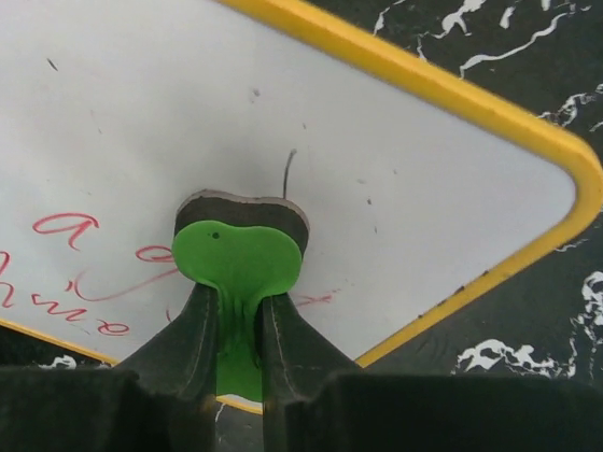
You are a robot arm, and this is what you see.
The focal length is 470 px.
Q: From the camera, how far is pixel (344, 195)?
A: 5.0 inches
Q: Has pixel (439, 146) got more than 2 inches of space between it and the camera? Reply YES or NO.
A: YES
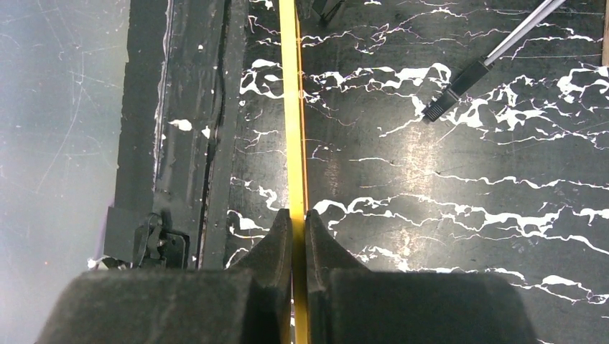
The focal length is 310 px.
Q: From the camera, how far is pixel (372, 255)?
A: 12.8 inches
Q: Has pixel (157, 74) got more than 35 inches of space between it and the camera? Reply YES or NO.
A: NO
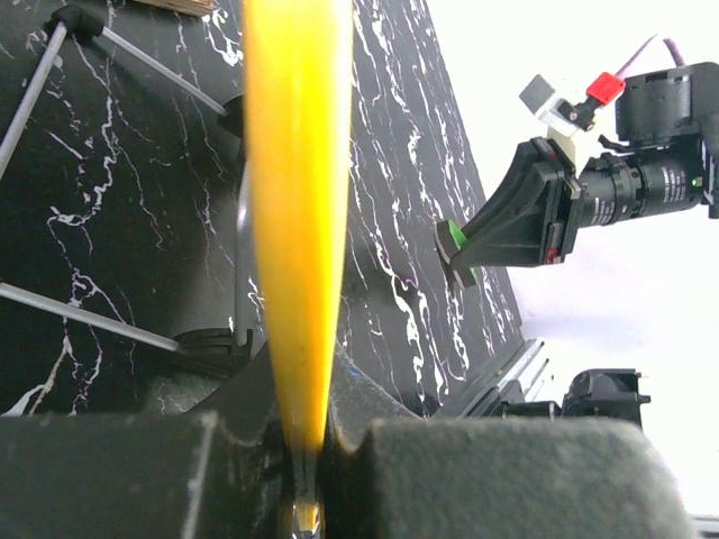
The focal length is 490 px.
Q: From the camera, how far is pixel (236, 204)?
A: 11.9 inches
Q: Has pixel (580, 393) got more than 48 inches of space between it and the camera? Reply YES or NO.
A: NO
